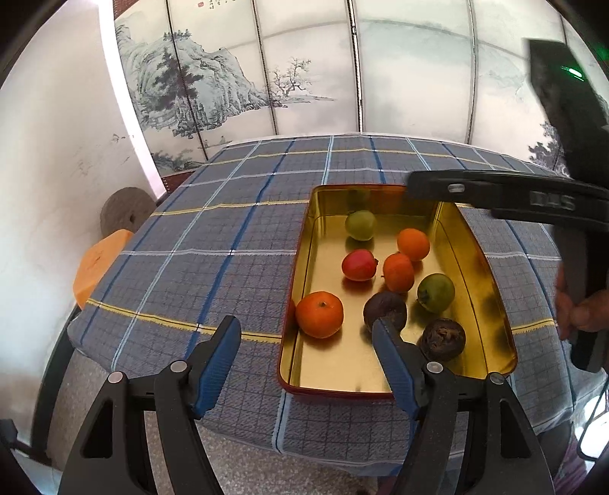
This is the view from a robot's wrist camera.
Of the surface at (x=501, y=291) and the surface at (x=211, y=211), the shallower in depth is the surface at (x=501, y=291).
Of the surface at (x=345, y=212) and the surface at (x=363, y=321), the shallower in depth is the surface at (x=363, y=321).
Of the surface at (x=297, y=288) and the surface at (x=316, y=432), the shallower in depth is the surface at (x=316, y=432).
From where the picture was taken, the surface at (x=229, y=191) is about 410 millimeters away.
